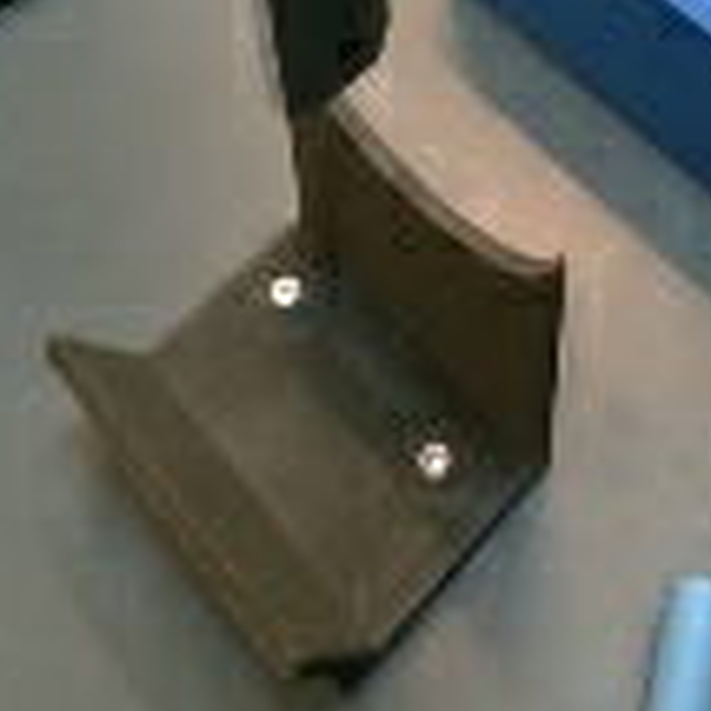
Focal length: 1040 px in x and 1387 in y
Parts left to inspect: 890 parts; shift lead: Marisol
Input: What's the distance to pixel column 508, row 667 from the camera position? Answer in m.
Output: The range from the camera to pixel column 508, row 667 is 0.305 m.
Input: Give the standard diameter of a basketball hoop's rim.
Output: 18 inches (about 46 cm)
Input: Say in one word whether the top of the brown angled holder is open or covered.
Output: Open
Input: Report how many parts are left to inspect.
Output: 890 parts
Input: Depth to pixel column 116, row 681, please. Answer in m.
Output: By my estimate, pixel column 116, row 681 is 0.316 m from the camera.
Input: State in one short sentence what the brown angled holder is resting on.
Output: The brown holder is resting on a grey surface.
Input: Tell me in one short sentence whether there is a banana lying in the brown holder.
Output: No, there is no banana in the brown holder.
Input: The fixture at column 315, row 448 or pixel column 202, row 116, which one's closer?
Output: Of the two, pixel column 202, row 116 and the fixture at column 315, row 448, the one nearest the camera is the fixture at column 315, row 448.
